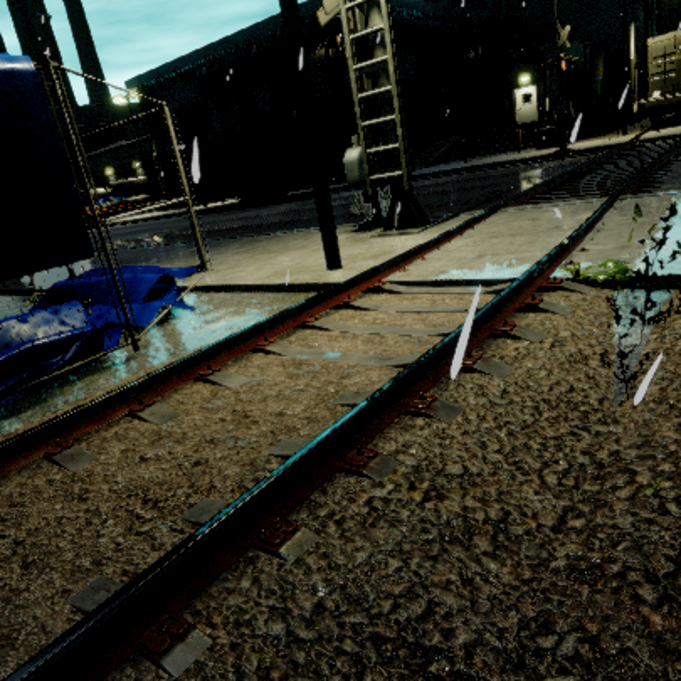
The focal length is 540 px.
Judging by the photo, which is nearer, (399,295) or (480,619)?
(480,619)

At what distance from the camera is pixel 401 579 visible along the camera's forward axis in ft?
7.15

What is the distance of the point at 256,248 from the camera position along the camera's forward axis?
40.7 feet

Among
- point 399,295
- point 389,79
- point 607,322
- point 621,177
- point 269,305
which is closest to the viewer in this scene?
point 607,322

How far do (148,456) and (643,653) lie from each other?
281 cm

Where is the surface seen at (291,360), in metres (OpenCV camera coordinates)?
(-0.45, 0.19, 4.86)

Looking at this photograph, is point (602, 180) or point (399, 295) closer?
point (399, 295)

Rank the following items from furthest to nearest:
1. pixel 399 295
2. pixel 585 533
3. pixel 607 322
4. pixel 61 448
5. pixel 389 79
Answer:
pixel 389 79 → pixel 399 295 → pixel 607 322 → pixel 61 448 → pixel 585 533

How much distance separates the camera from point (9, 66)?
488 cm

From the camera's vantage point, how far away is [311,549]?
2.33 m

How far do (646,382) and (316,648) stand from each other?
1546 millimetres

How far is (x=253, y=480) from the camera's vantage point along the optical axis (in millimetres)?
2977

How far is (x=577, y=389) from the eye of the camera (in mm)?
3626

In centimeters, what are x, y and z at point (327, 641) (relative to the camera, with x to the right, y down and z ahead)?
(-5, 108, 192)

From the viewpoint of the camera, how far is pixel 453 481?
2.75 metres

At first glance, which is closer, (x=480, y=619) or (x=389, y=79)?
(x=480, y=619)

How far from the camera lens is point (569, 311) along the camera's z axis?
4972 mm

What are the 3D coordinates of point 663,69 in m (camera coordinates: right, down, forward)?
(15.26, -12.85, 26.64)

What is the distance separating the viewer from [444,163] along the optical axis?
35129 millimetres

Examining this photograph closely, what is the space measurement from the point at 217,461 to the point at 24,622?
4.26ft

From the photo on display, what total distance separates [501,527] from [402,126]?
849 cm

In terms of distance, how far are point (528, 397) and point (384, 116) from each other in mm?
7808

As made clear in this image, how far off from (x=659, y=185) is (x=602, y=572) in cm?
1141
